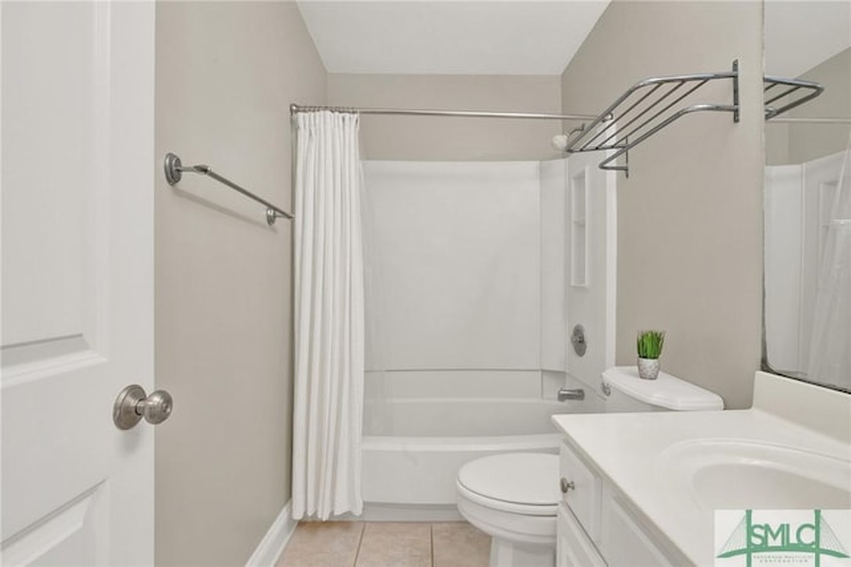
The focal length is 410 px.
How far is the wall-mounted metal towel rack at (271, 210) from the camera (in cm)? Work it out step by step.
Endpoints: (163, 165), (293, 218)
Physical span ≈ 34.3 cm
Span in pixels = √((293 − 163)² + (218 − 165)²) = 140 px
Depth = focal length × physical span / span in pixels = 410 × 34.3 / 140 = 100.4 cm
